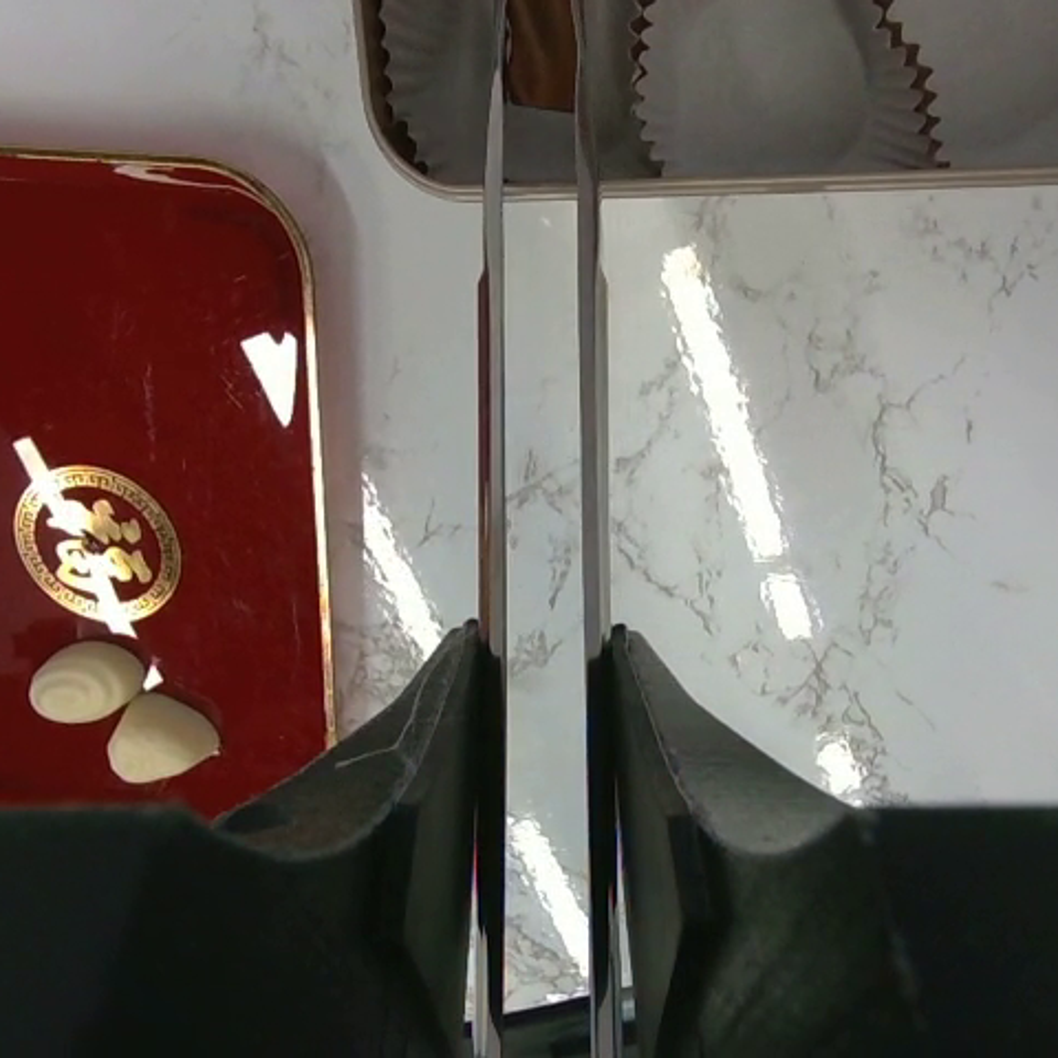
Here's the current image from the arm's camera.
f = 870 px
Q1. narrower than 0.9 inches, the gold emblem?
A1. Nope.

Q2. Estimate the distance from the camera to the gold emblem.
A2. 11.1 inches.

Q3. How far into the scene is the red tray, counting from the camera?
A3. Depth: 10.0 inches.

